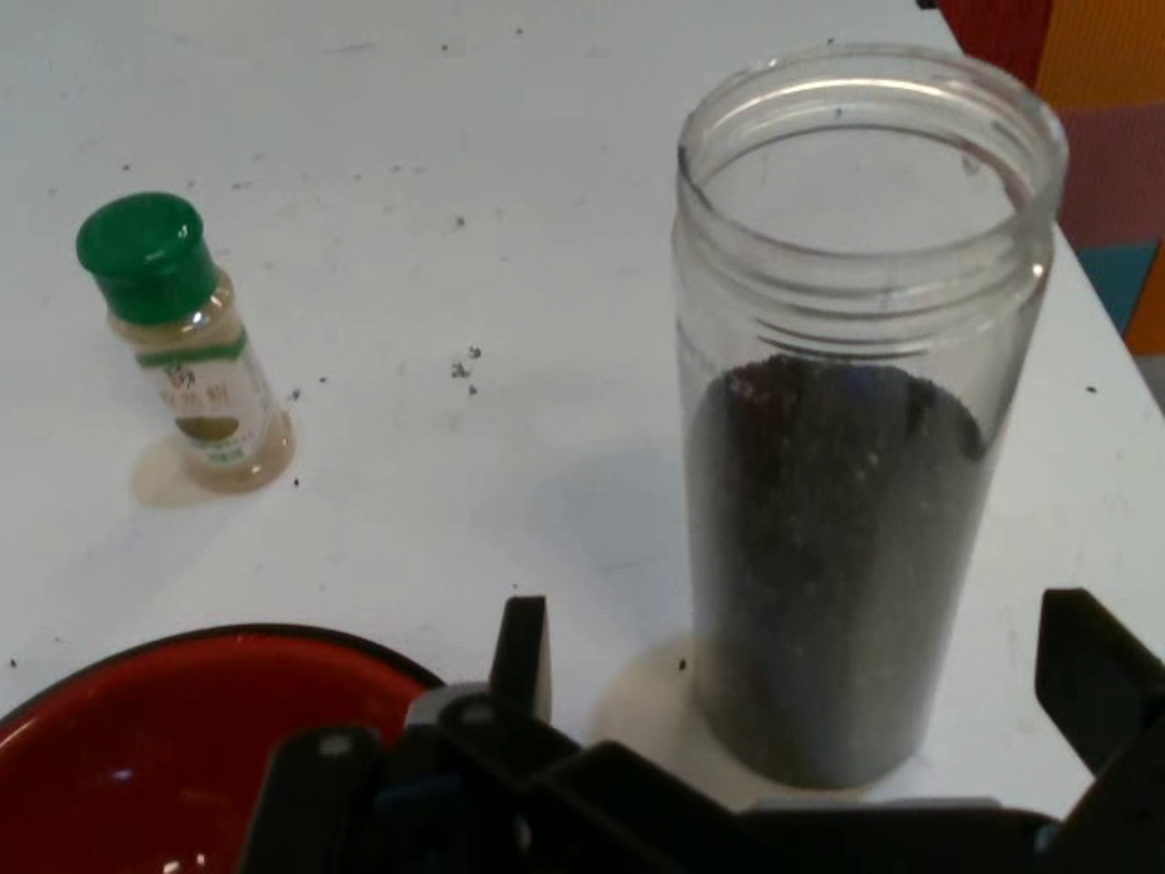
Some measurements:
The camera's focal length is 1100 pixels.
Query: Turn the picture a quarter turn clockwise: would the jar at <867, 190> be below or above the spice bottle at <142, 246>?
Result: below
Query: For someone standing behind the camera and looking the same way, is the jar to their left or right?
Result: right
